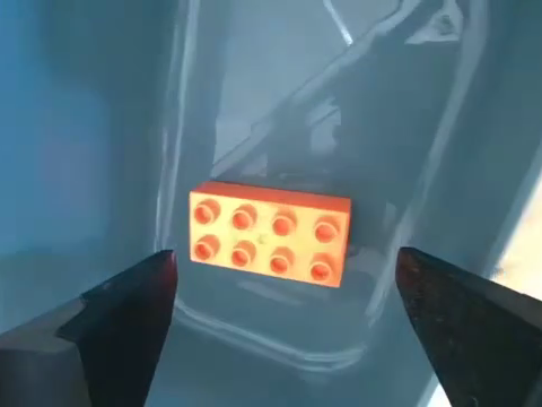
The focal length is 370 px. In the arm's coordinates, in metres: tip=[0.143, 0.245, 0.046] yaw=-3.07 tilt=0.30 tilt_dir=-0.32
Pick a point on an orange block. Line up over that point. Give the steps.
Orange block: pixel (270, 233)
Where the gripper would land: (300, 244)
Gap right in the image ≈ -0.012 m
Gap up in the image ≈ 0.003 m
Image right, in the arm's axes = (cos(yaw), sin(yaw)) = (cos(-3.07), sin(-3.07)) = (-0.997, -0.072)
Image up, in the arm's axes = (-sin(yaw), cos(yaw)) = (0.072, -0.997)
Move = gap right × image right + gap up × image up = -0.012 × (-0.997, -0.072) + 0.003 × (0.072, -0.997) = (0.012, -0.002) m
Goal = tip + move = (0.143, 0.245) + (0.012, -0.002) = (0.155, 0.243) m
Length of the move = √(0.012² + (-0.002)²) = 0.012 m
Lined up to begin with (within 0.02 m)? 0.012 < 0.02, so yes
